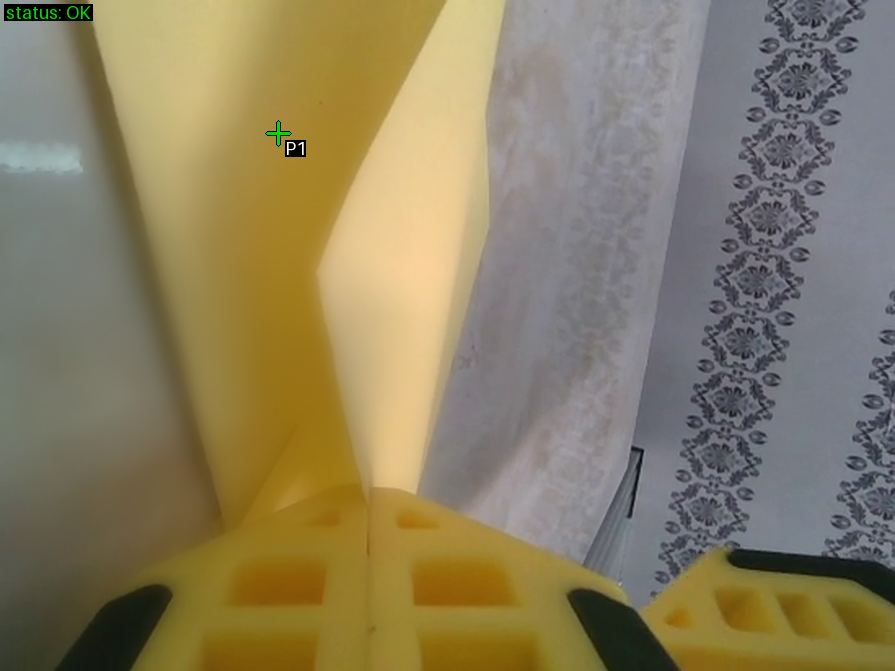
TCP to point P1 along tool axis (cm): 0.8
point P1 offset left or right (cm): left 1.1
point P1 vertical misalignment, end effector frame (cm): up 5.4
